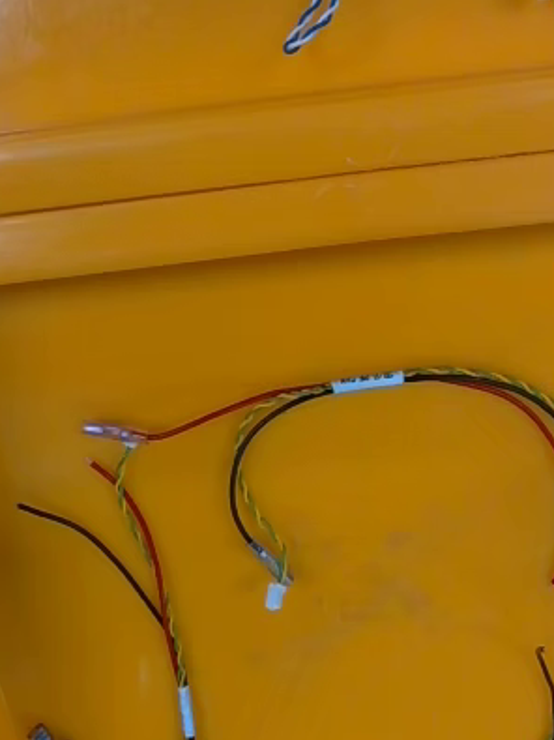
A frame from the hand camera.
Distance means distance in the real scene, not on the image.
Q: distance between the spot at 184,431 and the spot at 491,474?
4.2 inches
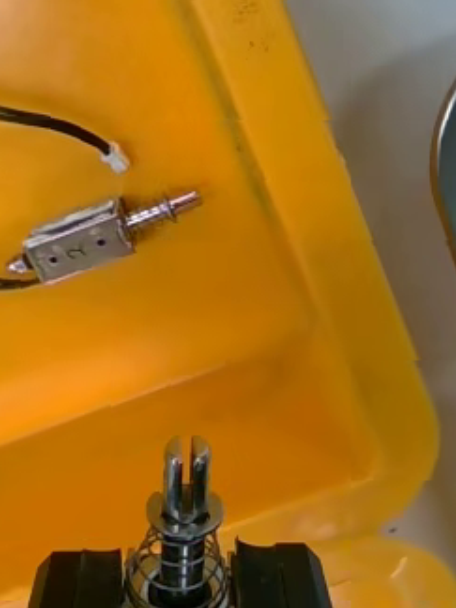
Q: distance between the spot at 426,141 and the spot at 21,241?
4.9 inches
